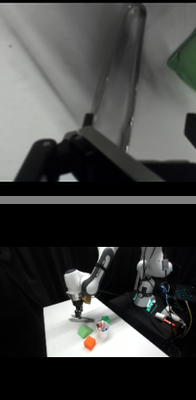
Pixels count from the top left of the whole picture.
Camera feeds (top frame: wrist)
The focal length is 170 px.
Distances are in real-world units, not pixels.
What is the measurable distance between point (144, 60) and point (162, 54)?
0.024 metres

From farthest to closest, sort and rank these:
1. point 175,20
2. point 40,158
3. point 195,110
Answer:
1. point 195,110
2. point 175,20
3. point 40,158

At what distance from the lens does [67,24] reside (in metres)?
0.214

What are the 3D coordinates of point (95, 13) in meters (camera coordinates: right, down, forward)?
(-0.002, -0.103, 0.208)

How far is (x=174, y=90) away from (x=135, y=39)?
0.285ft

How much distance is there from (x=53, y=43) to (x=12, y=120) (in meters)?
0.130

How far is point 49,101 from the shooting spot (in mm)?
247

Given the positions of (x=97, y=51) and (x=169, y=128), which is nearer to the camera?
(x=97, y=51)

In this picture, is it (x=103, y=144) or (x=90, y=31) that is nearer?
(x=103, y=144)

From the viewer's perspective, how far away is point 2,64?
0.773 feet

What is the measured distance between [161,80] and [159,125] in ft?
0.222

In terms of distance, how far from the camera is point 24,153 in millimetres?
278

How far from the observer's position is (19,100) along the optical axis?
0.819 ft

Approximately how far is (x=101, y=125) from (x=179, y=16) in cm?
17.6

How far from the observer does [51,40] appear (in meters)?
0.221

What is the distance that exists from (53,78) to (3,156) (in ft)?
0.514

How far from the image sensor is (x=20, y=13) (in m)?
0.214

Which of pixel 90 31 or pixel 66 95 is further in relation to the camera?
pixel 66 95

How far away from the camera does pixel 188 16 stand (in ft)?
0.660

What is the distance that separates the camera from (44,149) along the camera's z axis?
98 millimetres

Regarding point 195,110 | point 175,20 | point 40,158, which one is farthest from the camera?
point 195,110

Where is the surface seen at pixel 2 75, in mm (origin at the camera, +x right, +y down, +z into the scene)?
(-131, -30, 241)

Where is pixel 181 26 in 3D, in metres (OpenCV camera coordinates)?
(0.102, -0.089, 0.205)
